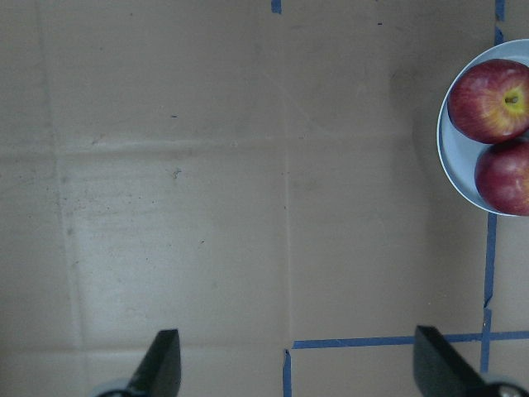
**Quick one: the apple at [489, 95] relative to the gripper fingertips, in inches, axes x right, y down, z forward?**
(7.4, -5.9, 7.3)

